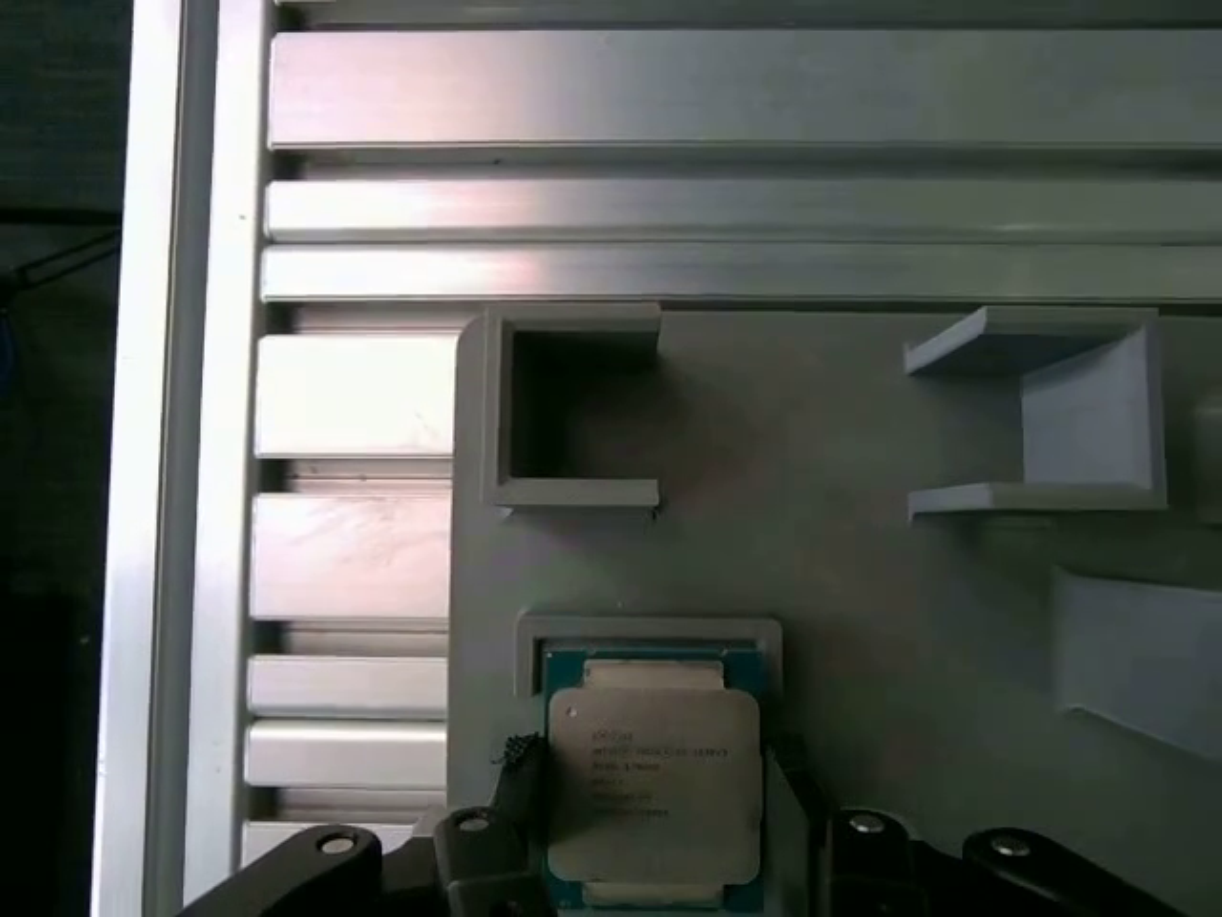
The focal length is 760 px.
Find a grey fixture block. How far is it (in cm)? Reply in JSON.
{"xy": [1089, 367], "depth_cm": 15.3}
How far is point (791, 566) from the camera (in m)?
0.18
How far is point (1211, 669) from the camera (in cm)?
13.1
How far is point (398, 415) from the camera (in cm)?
18.8
